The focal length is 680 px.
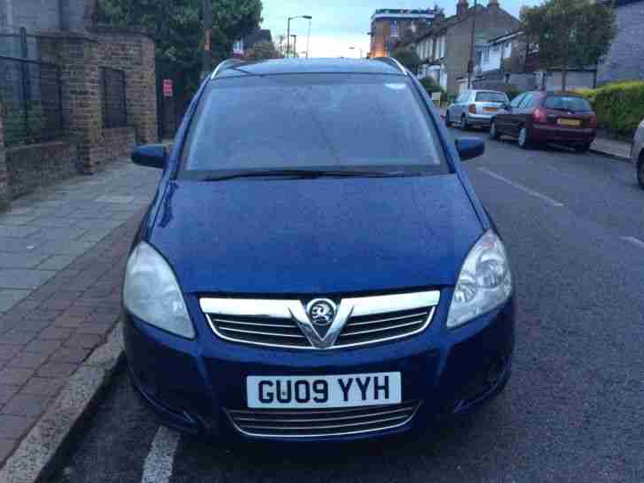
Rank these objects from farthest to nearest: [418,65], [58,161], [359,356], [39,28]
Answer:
1. [418,65]
2. [39,28]
3. [58,161]
4. [359,356]

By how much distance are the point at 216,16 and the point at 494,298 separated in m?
23.3

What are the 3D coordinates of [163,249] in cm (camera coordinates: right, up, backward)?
(-69, -3, -296)

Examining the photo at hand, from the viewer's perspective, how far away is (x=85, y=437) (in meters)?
3.28

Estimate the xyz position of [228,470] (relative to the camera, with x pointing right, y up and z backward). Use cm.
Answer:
(-40, -99, -294)

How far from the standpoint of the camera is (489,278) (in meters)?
2.91

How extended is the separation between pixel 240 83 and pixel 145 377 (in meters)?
2.18

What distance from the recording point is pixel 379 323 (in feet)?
8.72

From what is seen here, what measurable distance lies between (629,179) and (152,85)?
10.4m

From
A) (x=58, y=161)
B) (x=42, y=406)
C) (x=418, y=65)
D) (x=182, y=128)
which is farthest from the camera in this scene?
(x=418, y=65)

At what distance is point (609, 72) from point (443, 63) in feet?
107

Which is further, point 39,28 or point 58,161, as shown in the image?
point 39,28

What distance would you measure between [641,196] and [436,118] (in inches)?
317

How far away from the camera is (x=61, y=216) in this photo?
26.0 feet

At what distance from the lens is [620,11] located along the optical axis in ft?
105

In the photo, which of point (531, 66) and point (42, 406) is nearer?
point (42, 406)

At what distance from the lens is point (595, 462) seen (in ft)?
9.83

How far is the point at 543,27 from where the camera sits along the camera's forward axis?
98.0 ft

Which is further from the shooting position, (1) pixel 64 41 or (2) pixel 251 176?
(1) pixel 64 41

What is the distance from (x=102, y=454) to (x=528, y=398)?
7.02 ft

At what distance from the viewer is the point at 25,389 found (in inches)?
139

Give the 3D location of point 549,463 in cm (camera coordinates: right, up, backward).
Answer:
(99, -97, -298)

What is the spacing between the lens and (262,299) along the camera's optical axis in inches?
104
